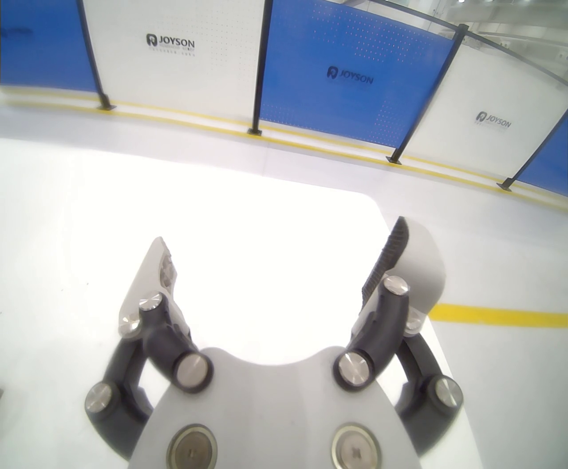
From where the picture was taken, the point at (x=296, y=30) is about 155.0 cm away.
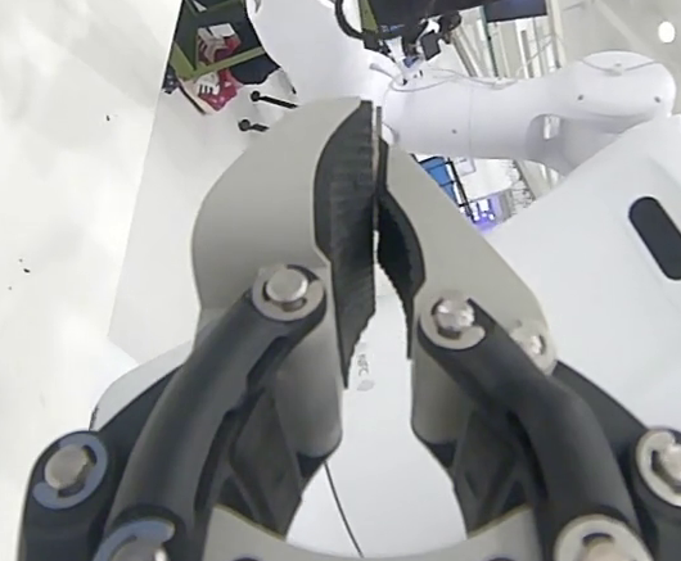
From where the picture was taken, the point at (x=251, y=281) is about 10.1 cm away.
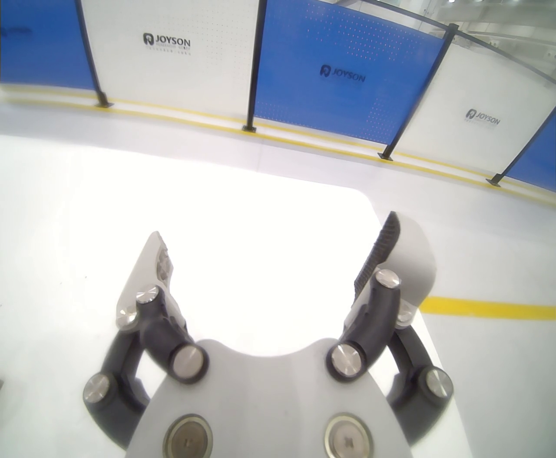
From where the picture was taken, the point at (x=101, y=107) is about 194.7 cm away.
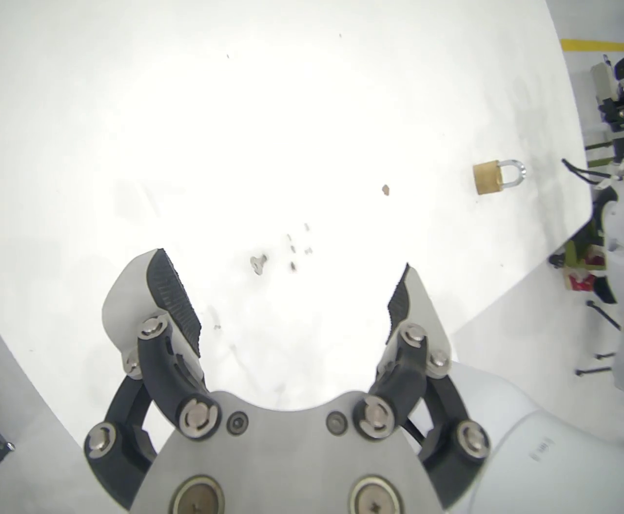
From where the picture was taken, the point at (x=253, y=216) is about 23.5 cm away.
